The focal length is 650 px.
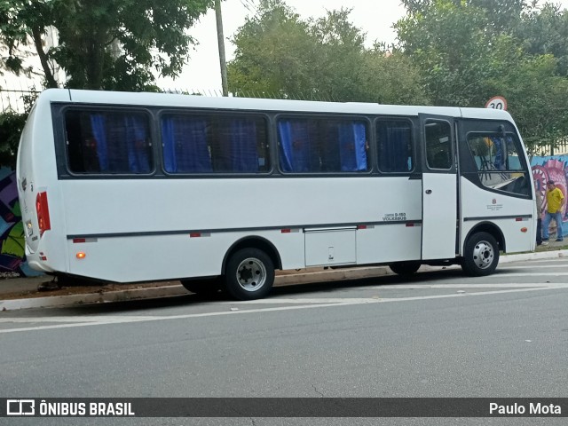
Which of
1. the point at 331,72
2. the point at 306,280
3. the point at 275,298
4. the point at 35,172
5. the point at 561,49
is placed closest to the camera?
the point at 35,172

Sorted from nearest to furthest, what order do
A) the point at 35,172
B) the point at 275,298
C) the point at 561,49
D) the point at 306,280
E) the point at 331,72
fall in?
the point at 35,172, the point at 275,298, the point at 306,280, the point at 331,72, the point at 561,49

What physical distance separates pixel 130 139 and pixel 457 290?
5580 millimetres

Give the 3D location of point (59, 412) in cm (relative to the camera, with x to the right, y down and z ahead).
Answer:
(-162, 144, 469)

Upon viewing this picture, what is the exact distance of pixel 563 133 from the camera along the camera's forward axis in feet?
74.1

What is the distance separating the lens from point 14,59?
41.9 ft

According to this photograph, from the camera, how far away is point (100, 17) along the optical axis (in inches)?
437

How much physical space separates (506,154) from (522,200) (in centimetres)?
96

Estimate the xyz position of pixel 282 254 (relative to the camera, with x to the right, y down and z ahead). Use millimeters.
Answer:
(-21, 660, 10391)

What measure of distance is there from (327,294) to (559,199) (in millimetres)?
10662

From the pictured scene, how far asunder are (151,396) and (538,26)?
35.7 m

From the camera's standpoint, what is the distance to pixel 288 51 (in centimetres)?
2077

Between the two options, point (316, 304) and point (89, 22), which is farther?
point (89, 22)

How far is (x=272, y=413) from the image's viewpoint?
4.58m

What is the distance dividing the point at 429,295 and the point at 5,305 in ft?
21.8

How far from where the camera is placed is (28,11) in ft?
35.9

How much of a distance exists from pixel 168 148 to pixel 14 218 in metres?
5.66

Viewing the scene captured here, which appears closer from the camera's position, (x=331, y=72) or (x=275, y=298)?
(x=275, y=298)

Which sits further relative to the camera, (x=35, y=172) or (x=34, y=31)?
(x=34, y=31)

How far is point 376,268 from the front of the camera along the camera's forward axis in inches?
553

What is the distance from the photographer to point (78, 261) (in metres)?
8.95

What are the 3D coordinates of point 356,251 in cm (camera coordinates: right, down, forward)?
(122, 65, 1101)

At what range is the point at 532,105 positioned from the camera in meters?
21.6
